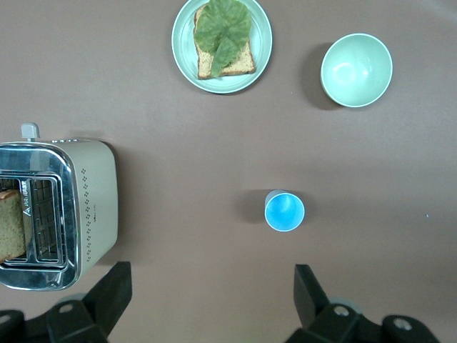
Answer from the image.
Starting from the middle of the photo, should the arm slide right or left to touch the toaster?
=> left
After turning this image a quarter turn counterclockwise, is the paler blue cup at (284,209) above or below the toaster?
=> above
